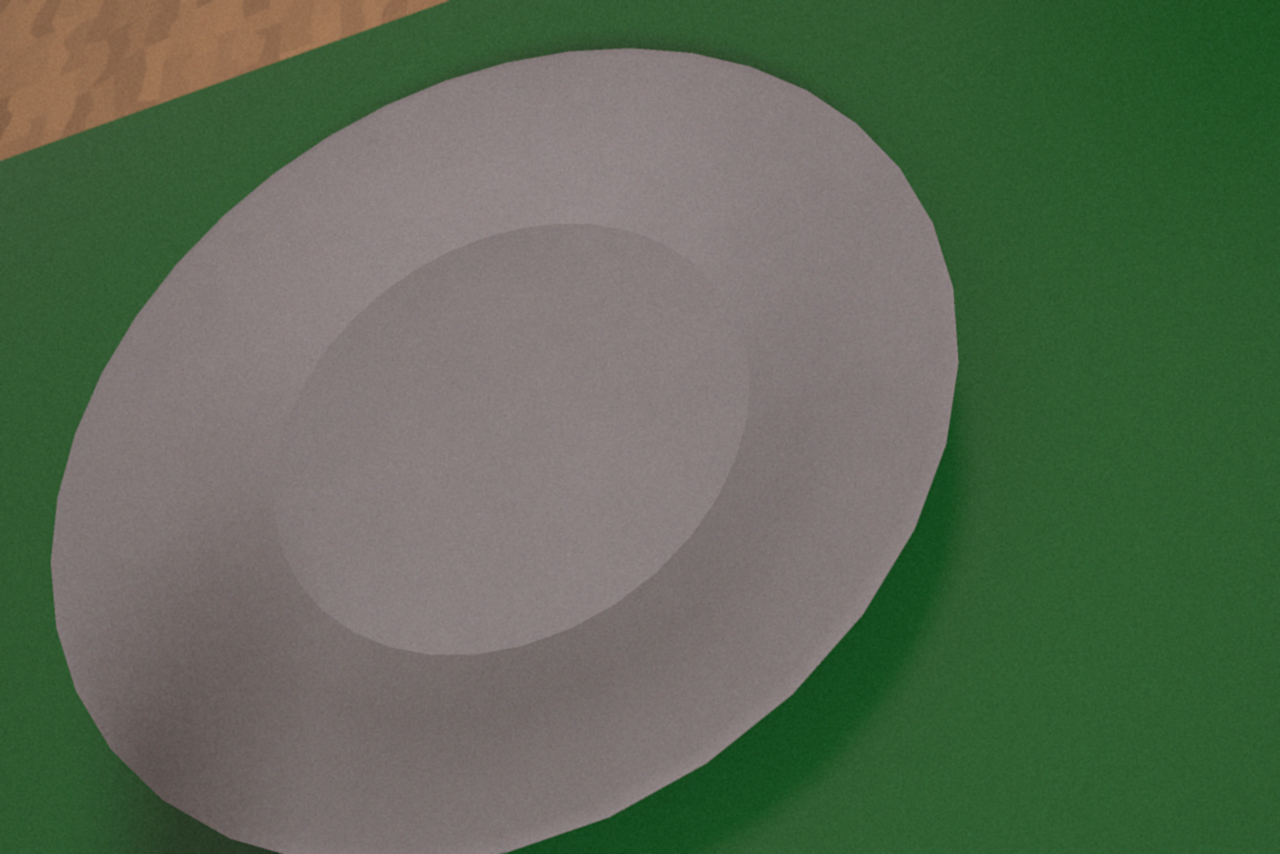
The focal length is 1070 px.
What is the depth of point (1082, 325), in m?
0.22
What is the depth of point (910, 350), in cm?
20.8
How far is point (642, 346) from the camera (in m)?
0.25
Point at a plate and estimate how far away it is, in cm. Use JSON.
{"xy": [504, 456], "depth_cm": 24.2}
